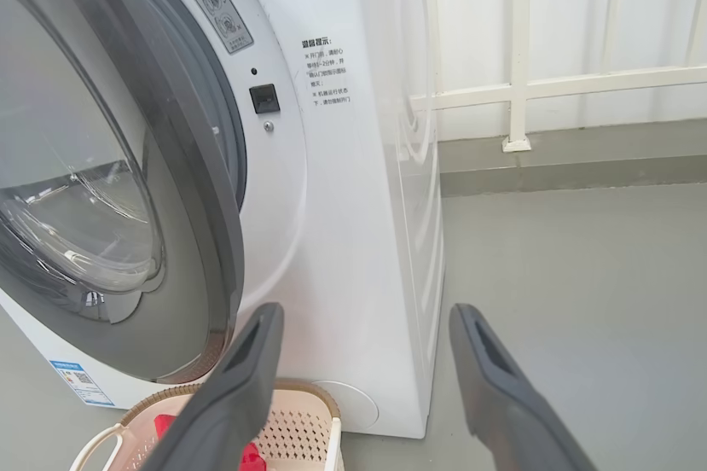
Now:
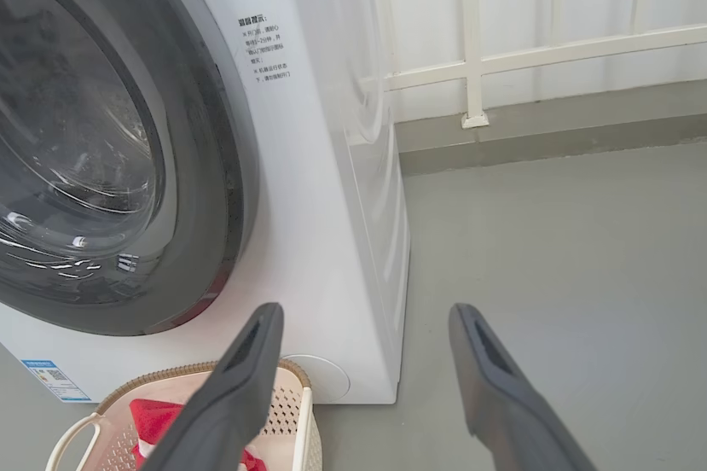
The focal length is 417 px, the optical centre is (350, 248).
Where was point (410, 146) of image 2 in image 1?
[450, 167]
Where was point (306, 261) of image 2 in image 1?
[346, 287]
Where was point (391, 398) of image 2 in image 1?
[420, 433]
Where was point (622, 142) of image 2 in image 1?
[669, 175]
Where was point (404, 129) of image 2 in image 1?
[445, 149]
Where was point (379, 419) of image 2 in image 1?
[406, 452]
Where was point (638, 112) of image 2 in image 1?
[688, 145]
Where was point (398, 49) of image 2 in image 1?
[441, 70]
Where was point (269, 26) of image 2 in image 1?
[333, 49]
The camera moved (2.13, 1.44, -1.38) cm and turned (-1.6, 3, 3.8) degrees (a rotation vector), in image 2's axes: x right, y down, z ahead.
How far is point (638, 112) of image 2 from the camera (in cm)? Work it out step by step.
Match in image 1: (688, 145)
Lens distortion: too large to triangulate
Estimated depth ≈ 100.1 cm
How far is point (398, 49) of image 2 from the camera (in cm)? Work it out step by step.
Match in image 1: (441, 70)
Lens distortion: small
With the camera's turn undone = (441, 70) rotated by (1.6, -3, -3.8) degrees = (407, 53)
Shift in x = 407 − 398 = 9 px, too small to triangulate
Estimated depth ≈ 104.1 cm
